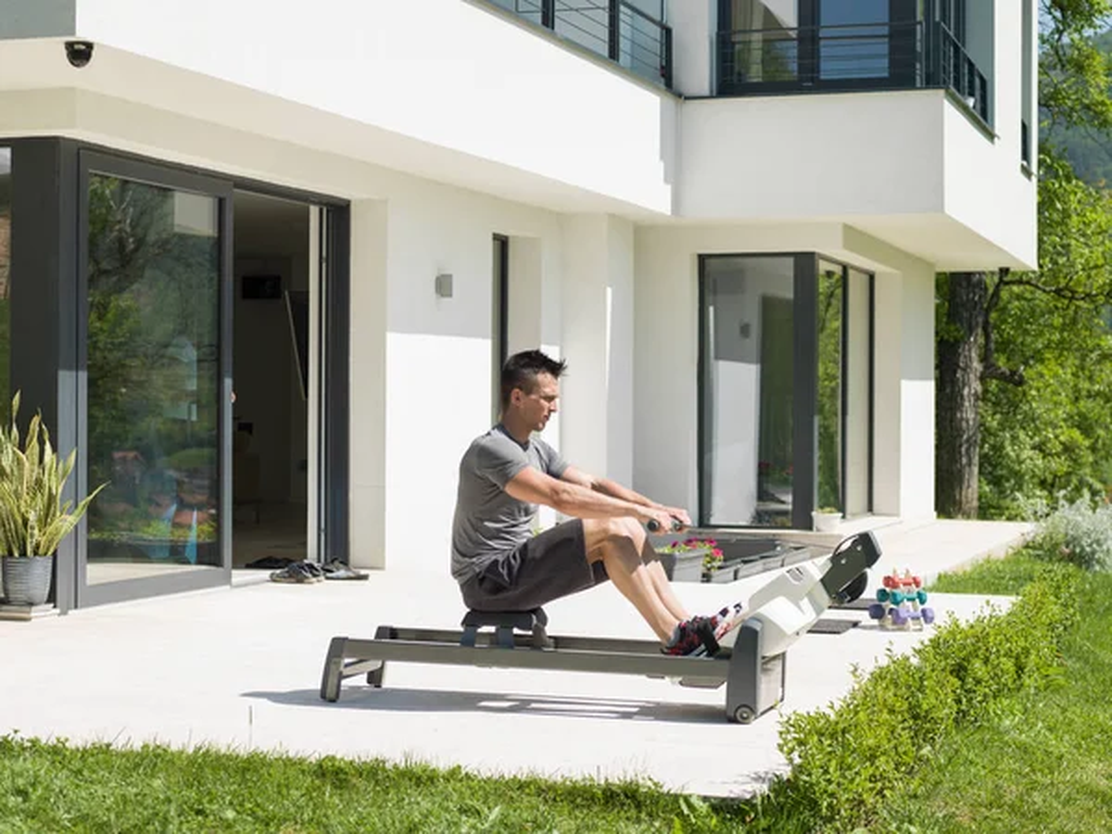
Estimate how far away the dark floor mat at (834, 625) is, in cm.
1058.6
